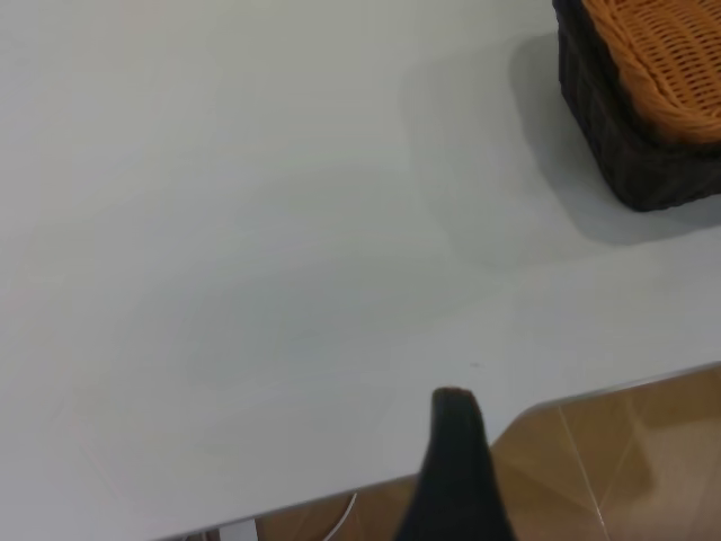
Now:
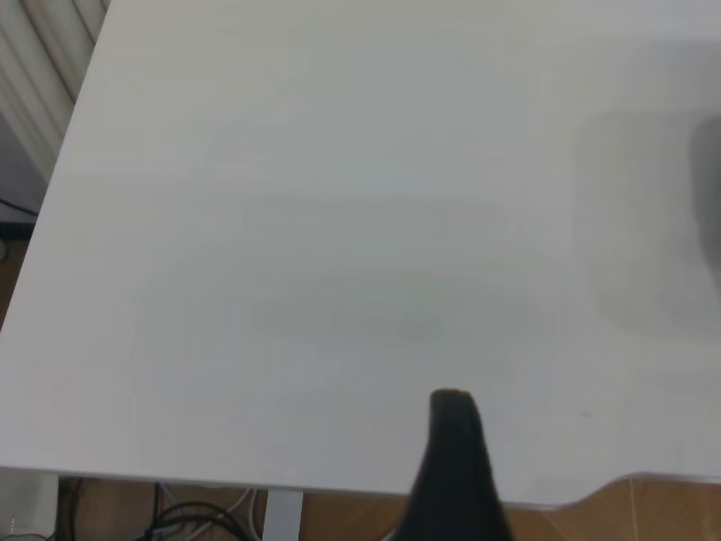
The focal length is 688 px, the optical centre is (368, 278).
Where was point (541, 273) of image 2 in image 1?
[401, 240]
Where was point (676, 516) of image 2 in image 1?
[600, 412]
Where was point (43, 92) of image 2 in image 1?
out of view
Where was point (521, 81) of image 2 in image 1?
[334, 53]
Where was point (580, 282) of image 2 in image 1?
[439, 238]
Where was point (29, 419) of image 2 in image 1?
out of view
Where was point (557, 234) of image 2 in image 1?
[406, 198]
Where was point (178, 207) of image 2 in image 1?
[11, 273]
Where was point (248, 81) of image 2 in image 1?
[51, 119]
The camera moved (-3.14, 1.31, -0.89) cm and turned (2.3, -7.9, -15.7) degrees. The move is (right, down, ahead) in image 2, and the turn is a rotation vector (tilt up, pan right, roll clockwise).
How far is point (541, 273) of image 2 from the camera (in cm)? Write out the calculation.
In image 1: (401, 240)
Lens distortion: small
Without the rotation = (401, 240) rotated by (-2.3, 7.9, 15.7) degrees = (502, 291)
Disparity in x = 502 − 541 = -39 px
Pixels from centre = 502 − 368 = 134 px
Depth = (focal length × move right − pixels from centre × move ahead) / disparity = (688 × (-3.14) − 134 × (-0.89)) / (-39) = (-2160.32 − (-119.26)) / (-39) = -2041.06 / (-39) = 52.3 cm
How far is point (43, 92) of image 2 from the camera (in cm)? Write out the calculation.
In image 1: out of view, so can't triangulate
Depth by eye ≈ 74.0 cm
